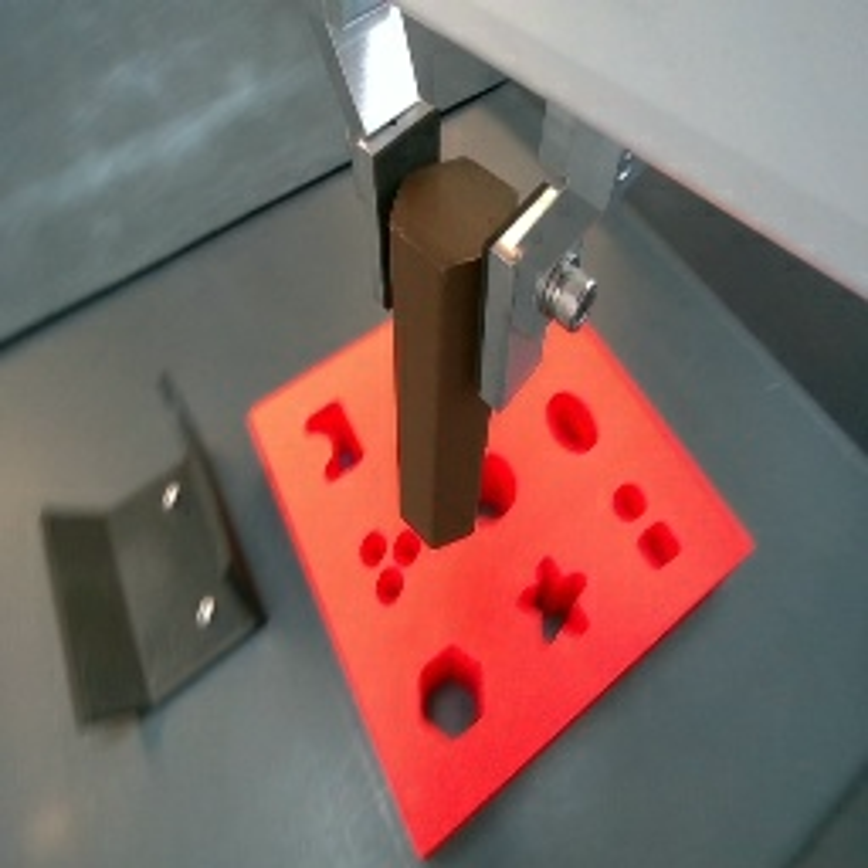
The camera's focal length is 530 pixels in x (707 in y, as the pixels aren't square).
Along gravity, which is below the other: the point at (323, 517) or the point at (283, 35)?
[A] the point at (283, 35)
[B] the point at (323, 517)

[B]

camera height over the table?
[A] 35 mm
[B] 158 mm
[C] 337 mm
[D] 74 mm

[C]

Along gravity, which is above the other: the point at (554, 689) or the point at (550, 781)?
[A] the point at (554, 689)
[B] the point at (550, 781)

[A]

